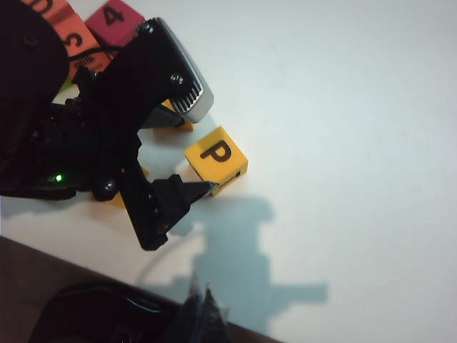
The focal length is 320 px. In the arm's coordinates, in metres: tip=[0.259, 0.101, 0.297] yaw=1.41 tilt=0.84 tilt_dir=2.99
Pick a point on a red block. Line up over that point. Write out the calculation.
Red block: at (113, 24)
Spot straight below the gripper: (228, 274)
Error right in the image ≈ -0.140 m
Error up in the image ≈ 0.275 m
Image right, in the arm's axes = (cos(yaw), sin(yaw)) = (cos(1.41), sin(1.41)) = (0.160, 0.987)
Image up, in the arm's axes = (-sin(yaw), cos(yaw)) = (-0.987, 0.160)
Move = error right × image right + error up × image up = -0.140 × (0.160, 0.987) + 0.275 × (-0.987, 0.160) = (-0.294, -0.094) m
Target = tip + move = (0.259, 0.101) + (-0.294, -0.094) = (-0.035, 0.007) m
Length of the move = √((-0.294)² + (-0.094)²) = 0.309 m
Lined up before moving (within 0.02 m)? 0.309 ≥ 0.02, so no
